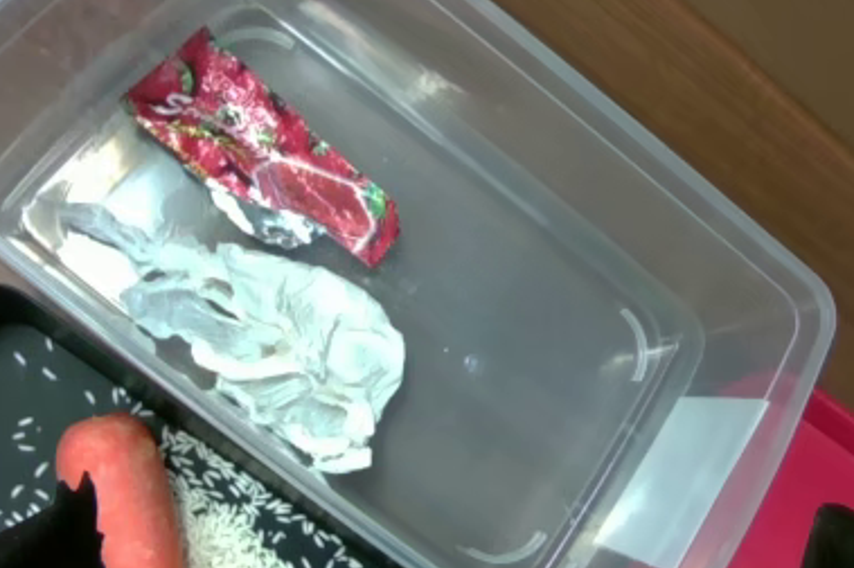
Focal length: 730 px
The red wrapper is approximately 48 mm in width.
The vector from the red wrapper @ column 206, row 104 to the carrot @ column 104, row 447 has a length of 161 mm.
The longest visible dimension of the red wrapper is 137 mm.
